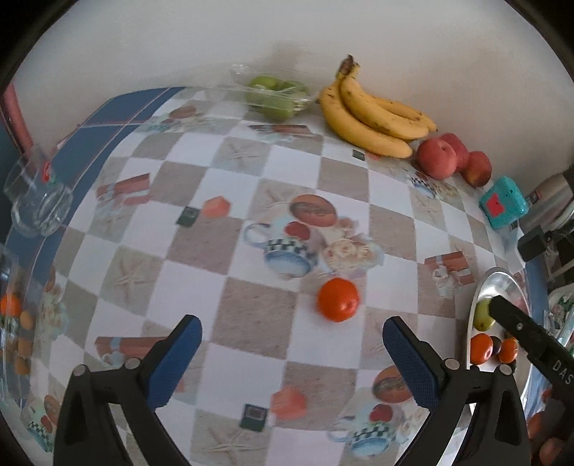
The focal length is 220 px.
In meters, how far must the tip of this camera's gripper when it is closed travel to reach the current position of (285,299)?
0.07

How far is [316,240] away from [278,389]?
148mm

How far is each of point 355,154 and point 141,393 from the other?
13.52 inches

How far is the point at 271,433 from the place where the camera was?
0.460 feet

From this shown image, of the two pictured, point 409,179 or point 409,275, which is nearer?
point 409,275

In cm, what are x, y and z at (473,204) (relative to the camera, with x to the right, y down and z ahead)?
(35.7, -9.4, 31.4)

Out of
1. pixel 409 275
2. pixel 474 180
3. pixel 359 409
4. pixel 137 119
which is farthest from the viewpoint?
pixel 474 180

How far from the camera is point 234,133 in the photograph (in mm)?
279

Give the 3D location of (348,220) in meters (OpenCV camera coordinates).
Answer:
(0.065, -0.036, 0.242)

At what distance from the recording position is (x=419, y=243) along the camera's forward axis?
245 mm

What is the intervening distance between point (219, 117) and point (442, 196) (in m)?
0.39

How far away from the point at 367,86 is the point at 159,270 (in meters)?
0.46

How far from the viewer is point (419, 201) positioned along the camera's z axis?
27.5 centimetres

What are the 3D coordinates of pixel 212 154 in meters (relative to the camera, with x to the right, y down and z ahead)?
(-0.102, -0.127, 0.255)

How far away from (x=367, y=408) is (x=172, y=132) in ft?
1.42

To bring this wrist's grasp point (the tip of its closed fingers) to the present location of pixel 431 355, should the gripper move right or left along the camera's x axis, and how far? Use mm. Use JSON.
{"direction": "right", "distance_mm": 57}

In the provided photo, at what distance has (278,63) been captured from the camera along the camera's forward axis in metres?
0.31

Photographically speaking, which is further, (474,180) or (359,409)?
(474,180)

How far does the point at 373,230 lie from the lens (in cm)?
24.1

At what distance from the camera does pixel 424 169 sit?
12.12 inches

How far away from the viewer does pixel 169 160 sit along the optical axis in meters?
0.24

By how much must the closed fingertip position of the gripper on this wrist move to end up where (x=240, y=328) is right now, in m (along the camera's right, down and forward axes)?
(-0.043, 0.032, 0.048)

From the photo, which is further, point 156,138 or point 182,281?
point 156,138

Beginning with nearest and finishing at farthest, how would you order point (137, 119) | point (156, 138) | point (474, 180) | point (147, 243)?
point (147, 243) < point (156, 138) < point (137, 119) < point (474, 180)

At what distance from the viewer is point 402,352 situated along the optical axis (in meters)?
0.08

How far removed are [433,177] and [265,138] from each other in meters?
0.29

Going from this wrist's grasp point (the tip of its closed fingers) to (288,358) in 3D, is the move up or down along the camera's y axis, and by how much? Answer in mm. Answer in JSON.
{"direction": "down", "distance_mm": 56}
